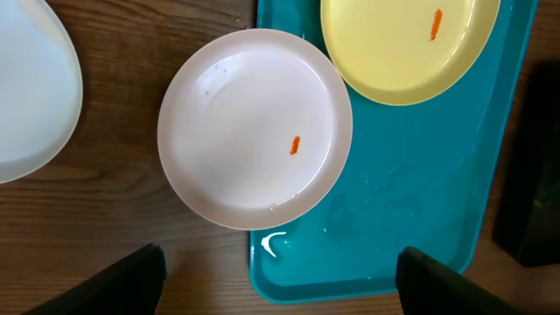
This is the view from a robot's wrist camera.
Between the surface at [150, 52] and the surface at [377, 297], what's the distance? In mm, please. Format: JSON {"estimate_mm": 402}
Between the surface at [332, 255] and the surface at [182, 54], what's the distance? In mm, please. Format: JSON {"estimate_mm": 281}
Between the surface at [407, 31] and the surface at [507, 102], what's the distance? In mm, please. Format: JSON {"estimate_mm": 158}
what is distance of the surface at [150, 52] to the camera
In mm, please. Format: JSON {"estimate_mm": 258}
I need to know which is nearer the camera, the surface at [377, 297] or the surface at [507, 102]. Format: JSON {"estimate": "surface at [507, 102]"}
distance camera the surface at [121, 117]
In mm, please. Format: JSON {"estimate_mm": 267}
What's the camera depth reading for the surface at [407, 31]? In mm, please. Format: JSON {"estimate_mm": 292}
